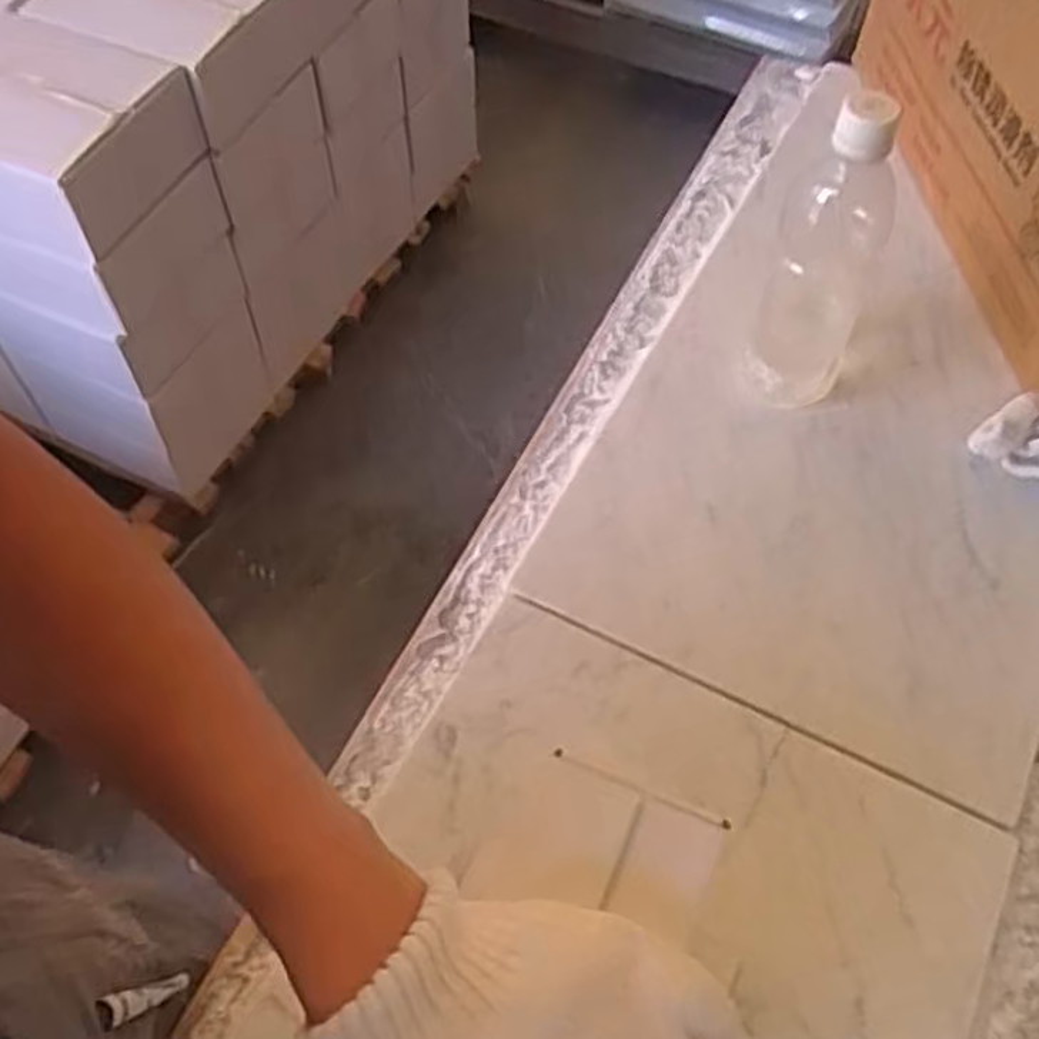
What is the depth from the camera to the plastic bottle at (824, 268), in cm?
60.2
